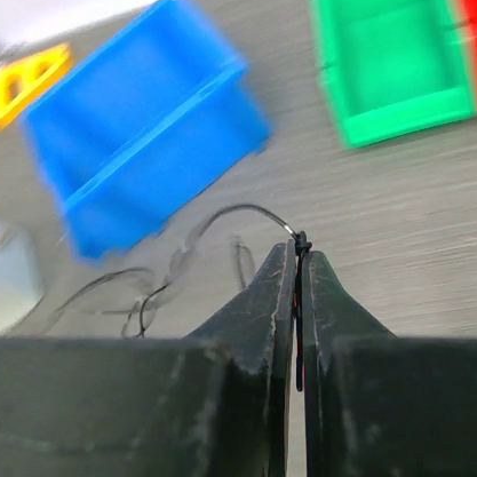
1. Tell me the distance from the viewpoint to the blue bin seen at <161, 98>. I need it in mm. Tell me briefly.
About 573 millimetres from the camera.
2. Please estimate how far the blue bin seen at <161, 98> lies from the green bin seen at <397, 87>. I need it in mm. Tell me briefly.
roughly 270 millimetres
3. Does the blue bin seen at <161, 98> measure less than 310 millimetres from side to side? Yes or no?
yes
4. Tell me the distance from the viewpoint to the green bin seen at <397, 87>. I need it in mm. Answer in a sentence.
That's 498 millimetres.
